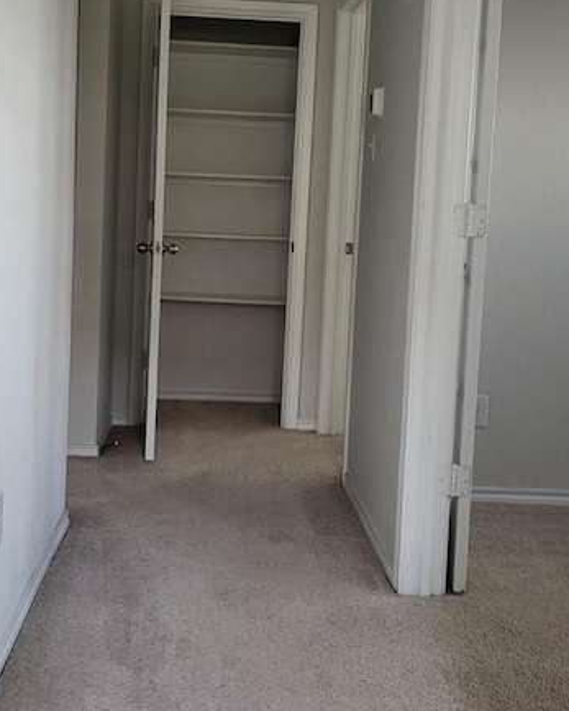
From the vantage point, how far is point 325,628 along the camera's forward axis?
2.38 metres

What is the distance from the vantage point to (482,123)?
2.41 meters

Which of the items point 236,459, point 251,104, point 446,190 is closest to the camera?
point 446,190

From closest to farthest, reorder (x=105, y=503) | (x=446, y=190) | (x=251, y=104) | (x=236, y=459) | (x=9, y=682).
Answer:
1. (x=9, y=682)
2. (x=446, y=190)
3. (x=105, y=503)
4. (x=236, y=459)
5. (x=251, y=104)

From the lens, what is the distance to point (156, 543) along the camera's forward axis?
288 cm

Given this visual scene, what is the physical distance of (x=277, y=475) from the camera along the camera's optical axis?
369 centimetres

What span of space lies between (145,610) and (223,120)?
3.11m

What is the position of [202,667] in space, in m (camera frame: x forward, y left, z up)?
(2.14, 0.20, -0.74)

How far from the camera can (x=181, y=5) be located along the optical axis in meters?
4.03

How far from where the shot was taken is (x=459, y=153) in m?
2.40

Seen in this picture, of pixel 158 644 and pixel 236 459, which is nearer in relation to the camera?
pixel 158 644

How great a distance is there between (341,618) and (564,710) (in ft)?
2.04

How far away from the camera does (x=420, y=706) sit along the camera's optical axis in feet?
6.68

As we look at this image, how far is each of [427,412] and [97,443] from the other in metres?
1.79

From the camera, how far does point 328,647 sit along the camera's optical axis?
228 centimetres

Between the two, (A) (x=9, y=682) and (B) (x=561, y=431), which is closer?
(A) (x=9, y=682)

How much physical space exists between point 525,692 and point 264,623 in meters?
0.67

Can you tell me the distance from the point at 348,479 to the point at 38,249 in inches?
67.3

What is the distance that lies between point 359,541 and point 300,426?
1492mm

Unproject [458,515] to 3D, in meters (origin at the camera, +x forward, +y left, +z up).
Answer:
(2.63, -0.51, -0.47)

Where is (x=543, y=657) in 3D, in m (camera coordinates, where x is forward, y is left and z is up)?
(2.29, -0.65, -0.76)

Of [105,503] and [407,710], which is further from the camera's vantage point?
[105,503]

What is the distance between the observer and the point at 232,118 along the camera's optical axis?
476cm
